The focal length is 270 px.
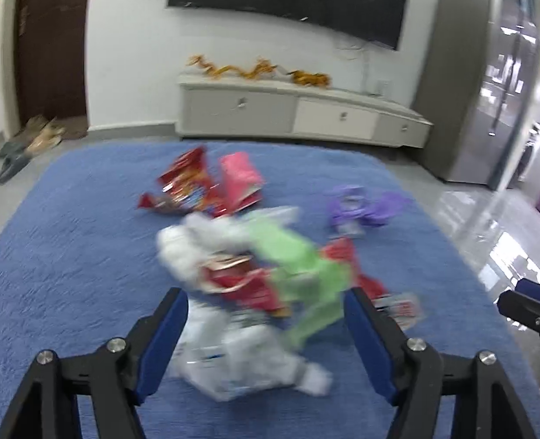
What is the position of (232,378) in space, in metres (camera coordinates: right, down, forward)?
(-0.021, 0.092, 0.134)

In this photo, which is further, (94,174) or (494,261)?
(494,261)

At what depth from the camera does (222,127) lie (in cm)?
138.7

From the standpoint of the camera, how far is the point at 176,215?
11.02 inches

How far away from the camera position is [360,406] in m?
0.151

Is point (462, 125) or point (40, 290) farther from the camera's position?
point (462, 125)

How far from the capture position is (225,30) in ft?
4.162

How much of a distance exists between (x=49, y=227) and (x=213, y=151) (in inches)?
10.43

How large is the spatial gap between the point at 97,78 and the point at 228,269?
1668mm

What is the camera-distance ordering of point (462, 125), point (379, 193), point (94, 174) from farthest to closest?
1. point (462, 125)
2. point (379, 193)
3. point (94, 174)

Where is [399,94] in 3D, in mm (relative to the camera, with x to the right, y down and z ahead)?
(1078, -1041, 1870)

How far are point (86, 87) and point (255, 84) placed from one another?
3.444ft

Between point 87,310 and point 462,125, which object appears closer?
point 87,310

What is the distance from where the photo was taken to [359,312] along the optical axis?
0.311 ft

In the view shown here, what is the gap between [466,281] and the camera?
261mm

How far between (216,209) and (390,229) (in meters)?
0.215

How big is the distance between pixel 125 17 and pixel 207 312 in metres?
1.675

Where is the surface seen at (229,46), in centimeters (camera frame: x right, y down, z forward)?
(-23.7, -102.4, 133.8)

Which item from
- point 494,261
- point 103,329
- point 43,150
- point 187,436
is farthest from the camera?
point 43,150

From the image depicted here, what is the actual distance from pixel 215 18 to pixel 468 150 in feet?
6.546

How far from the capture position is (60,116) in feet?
5.445

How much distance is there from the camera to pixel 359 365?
178mm

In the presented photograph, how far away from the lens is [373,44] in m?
1.545
